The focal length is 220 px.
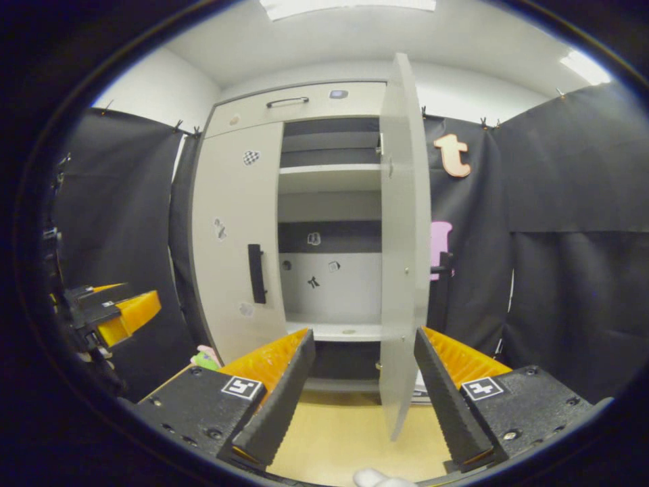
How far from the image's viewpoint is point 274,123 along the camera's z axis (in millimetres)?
463

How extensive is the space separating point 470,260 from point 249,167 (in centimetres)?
101.4

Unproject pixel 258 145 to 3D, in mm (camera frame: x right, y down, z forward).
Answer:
(-173, -270, 469)

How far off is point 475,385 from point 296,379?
0.091m

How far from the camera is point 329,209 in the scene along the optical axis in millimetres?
743

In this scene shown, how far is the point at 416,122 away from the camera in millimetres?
150

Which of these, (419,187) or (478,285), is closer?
(419,187)

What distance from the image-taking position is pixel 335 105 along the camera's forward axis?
43.7 cm

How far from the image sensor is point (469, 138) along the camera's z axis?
84.7 cm

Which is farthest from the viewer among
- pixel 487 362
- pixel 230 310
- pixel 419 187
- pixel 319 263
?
pixel 319 263

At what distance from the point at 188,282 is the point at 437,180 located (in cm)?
144.3

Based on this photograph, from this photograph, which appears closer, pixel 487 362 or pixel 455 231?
pixel 487 362

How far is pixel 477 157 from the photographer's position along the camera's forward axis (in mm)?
831

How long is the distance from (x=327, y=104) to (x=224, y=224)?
417 millimetres

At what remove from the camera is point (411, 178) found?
0.167 metres

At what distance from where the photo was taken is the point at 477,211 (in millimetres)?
866

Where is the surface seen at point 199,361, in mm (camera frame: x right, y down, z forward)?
(-532, 513, 633)

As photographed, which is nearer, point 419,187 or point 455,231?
point 419,187

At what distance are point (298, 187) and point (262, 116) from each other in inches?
10.50

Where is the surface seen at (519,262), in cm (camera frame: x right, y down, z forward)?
(97.3, 10.7, 75.8)

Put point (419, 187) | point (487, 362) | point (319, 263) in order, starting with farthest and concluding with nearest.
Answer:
point (319, 263) > point (419, 187) > point (487, 362)

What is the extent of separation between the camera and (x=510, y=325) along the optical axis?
77.2 cm

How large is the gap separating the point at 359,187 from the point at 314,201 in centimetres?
18.7
